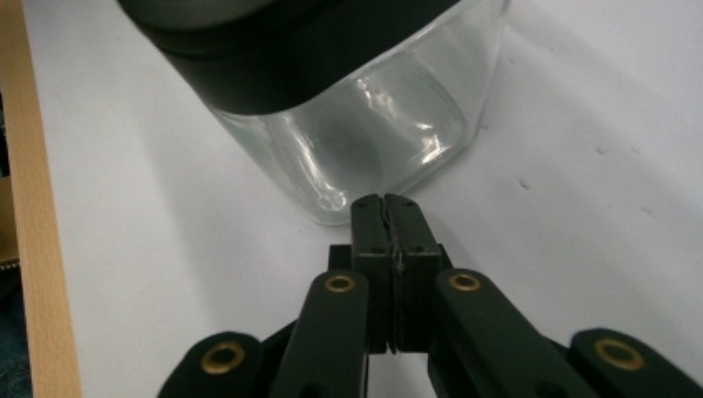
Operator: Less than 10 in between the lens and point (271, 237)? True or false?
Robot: True
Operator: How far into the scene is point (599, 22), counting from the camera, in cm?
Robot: About 14 cm from the camera.
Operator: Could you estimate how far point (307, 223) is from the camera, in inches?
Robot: 5 in or so.
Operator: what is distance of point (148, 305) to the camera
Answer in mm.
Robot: About 125 mm from the camera.
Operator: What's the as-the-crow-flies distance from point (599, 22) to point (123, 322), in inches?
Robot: That's roughly 8 in.
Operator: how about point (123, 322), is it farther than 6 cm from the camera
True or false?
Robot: True
